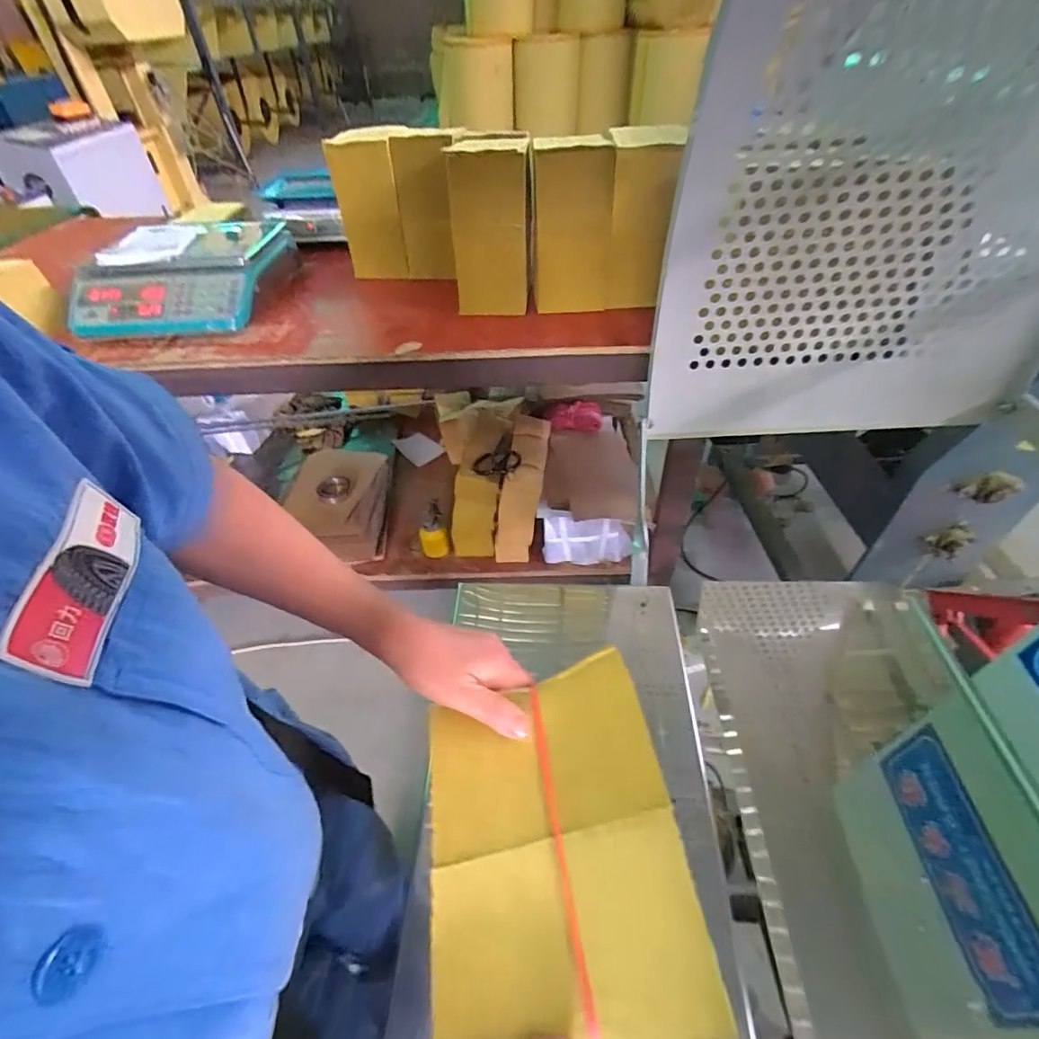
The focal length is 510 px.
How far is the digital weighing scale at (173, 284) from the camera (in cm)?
90.7
